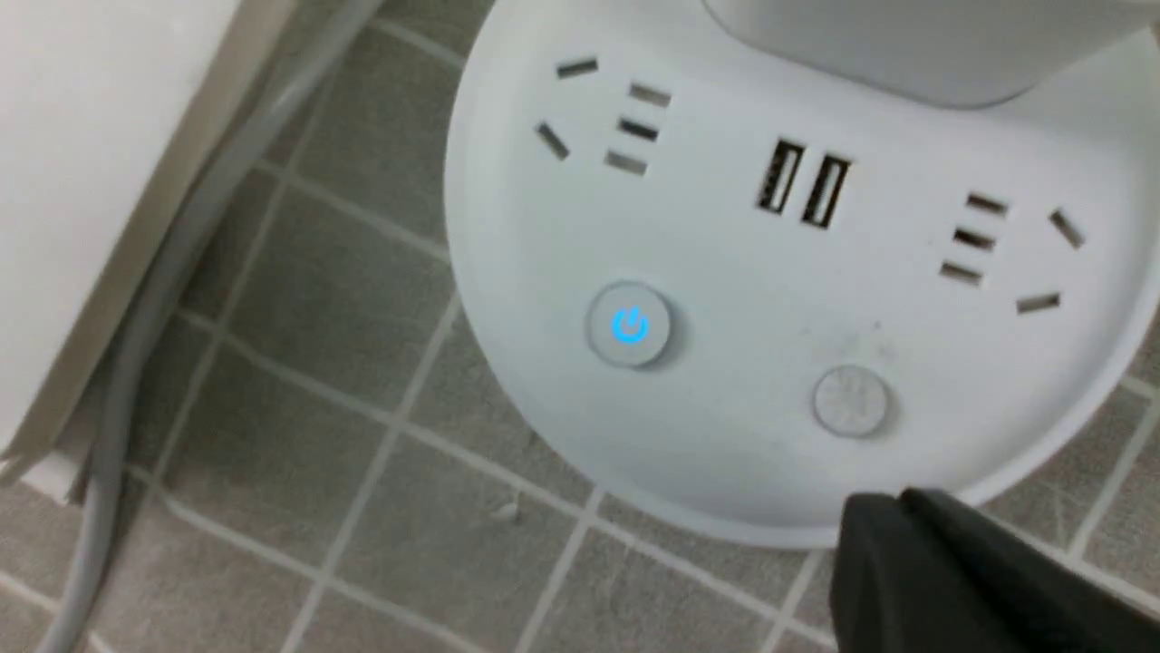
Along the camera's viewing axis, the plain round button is fifteen centimetres out.
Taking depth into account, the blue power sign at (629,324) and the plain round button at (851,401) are four centimetres apart.
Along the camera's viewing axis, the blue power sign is fifteen centimetres out.
